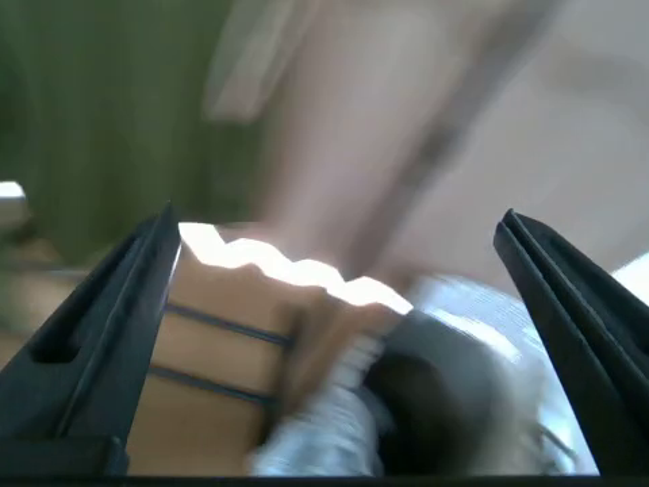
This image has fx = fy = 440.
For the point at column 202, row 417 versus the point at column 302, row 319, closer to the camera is the point at column 202, row 417.
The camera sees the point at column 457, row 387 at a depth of 101.4 cm.
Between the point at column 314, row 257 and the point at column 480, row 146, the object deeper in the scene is the point at column 314, row 257.
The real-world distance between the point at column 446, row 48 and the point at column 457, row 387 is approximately 72.0 cm.
